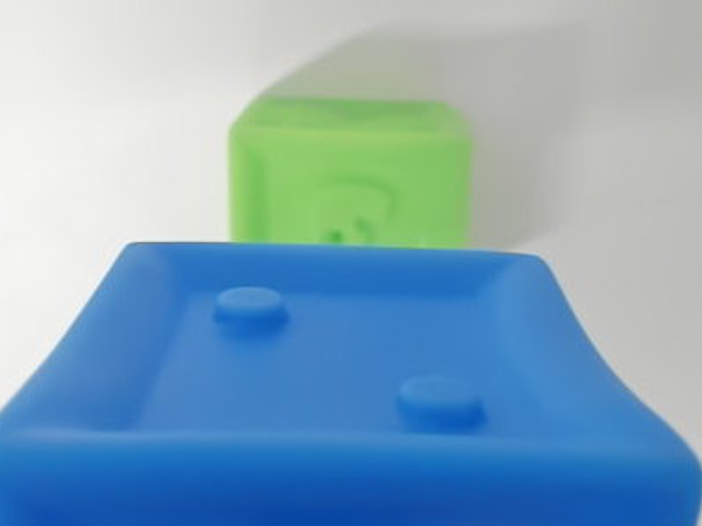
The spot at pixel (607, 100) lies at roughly 0.25 meters from the camera.
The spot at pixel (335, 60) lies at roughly 0.24 meters from the camera.
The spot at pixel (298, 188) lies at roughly 0.20 meters from the camera.
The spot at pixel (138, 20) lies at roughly 0.24 meters from the camera.
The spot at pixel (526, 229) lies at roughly 0.26 meters from the camera.
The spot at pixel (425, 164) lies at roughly 0.20 meters from the camera.
